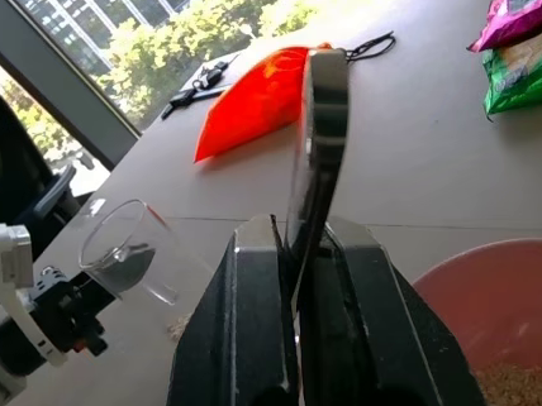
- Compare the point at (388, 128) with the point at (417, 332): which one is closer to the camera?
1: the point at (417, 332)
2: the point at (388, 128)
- 1
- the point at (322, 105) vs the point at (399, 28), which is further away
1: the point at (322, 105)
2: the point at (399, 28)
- 2
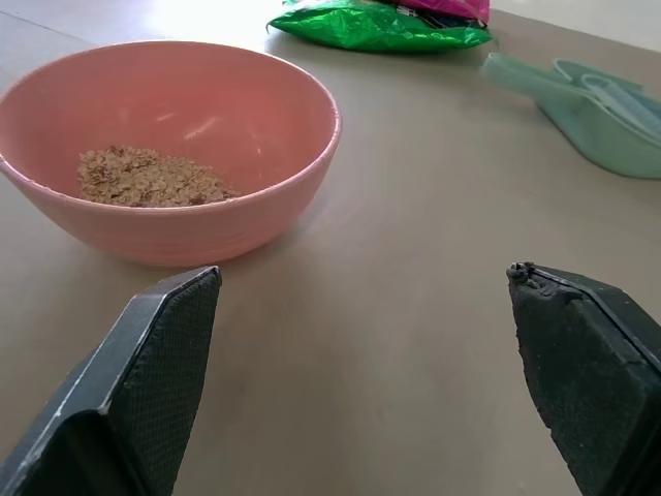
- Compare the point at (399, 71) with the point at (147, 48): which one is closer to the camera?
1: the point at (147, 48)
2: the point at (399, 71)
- 1
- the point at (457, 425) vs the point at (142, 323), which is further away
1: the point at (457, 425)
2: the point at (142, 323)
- 1
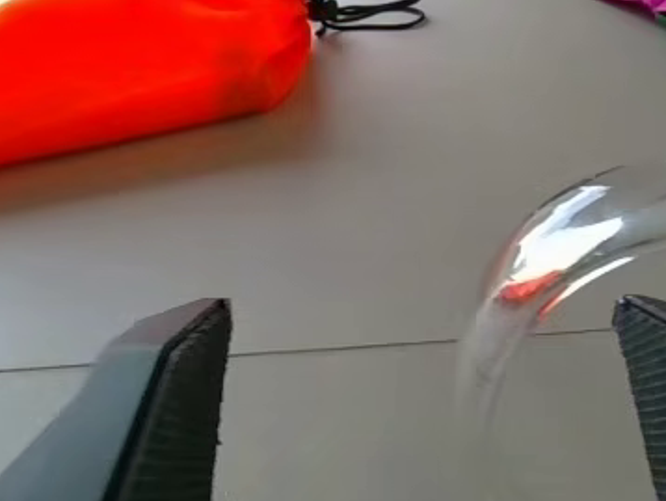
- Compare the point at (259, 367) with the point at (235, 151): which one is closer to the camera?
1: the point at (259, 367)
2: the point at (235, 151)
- 1
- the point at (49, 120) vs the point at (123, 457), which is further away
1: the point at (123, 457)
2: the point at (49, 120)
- 2
